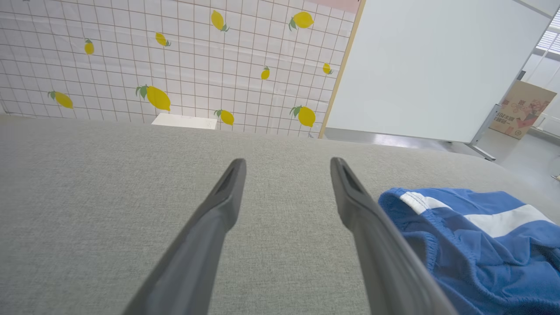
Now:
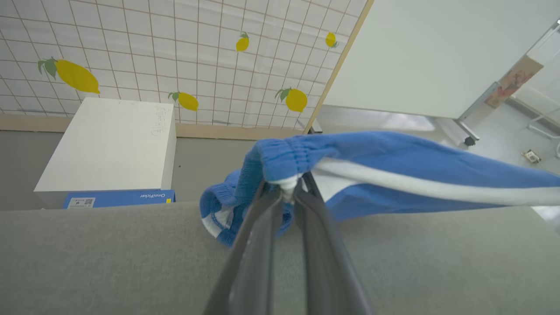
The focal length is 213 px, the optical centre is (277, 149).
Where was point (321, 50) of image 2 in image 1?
[321, 76]
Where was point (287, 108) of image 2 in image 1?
[300, 123]
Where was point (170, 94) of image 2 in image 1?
[216, 111]
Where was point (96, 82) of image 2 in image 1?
[169, 102]
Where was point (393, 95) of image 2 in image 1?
[396, 119]
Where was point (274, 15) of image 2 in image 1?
[285, 54]
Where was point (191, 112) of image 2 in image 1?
[228, 126]
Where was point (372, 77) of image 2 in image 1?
[372, 103]
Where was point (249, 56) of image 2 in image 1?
[269, 82]
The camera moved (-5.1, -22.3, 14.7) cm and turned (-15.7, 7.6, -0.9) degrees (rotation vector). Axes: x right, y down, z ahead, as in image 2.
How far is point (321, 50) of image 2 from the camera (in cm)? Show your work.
Same point in image 1: (321, 76)
Lens distortion: small
With the camera's turn undone = (321, 76) rotated by (15.7, -7.6, 0.9) degrees = (298, 5)
Disparity in y = 5 − 50 = -45 px
Pixels from centre = 5 − 149 = -144 px
Depth = (focal length × move down − pixels from centre × move ahead) ÷ disparity = (213 × (-22.3) − (-144) × 14.7) ÷ (-45) = (-4749.9 − (-2116.8)) ÷ (-45) = -2633.1 ÷ (-45) = 58.5 cm
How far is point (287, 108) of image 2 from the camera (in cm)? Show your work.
Same point in image 1: (300, 123)
Lens distortion: small
With the camera's turn undone = (300, 123) rotated by (15.7, -7.6, 0.9) degrees = (273, 61)
Disparity in y = 61 − 108 = -47 px
Pixels from centre = 61 − 149 = -88 px
Depth = (focal length × move down − pixels from centre × move ahead) ÷ disparity = (213 × (-22.3) − (-88) × 14.7) ÷ (-47) = (-4749.9 − (-1293.6)) ÷ (-47) = -3456.3 ÷ (-47) = 73.5 cm
